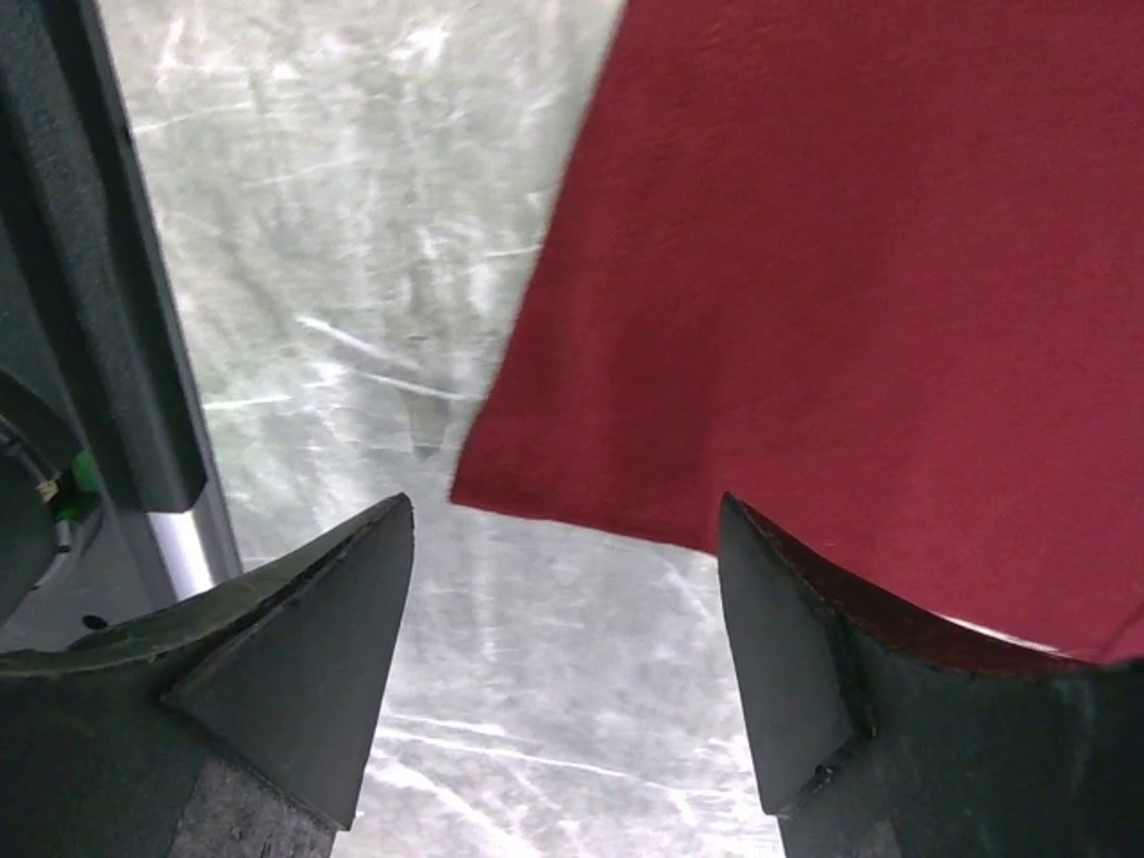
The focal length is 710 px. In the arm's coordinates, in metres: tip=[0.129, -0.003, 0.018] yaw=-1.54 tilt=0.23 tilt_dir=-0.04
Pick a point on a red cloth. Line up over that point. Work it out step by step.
Red cloth: at (835, 294)
Going straight down, the gripper lands at: (562, 473)
Offset right in the image ≈ 0.052 m
Offset up in the image ≈ 0.045 m
Image right, in the arm's axes = (cos(yaw), sin(yaw)) = (cos(-1.54), sin(-1.54)) = (0.031, -1.000)
Image up, in the arm's axes = (-sin(yaw), cos(yaw)) = (1.000, 0.031)
Move = offset right × image right + offset up × image up = 0.052 × (0.031, -1.000) + 0.045 × (1.000, 0.031) = (0.047, -0.051) m
Target = tip + move = (0.129, -0.003) + (0.047, -0.051) = (0.176, -0.054) m
Distance to move = √(0.047² + (-0.051)²) = 0.069 m
Lined up to begin with (within 0.02 m)? 0.069 ≥ 0.02, so no
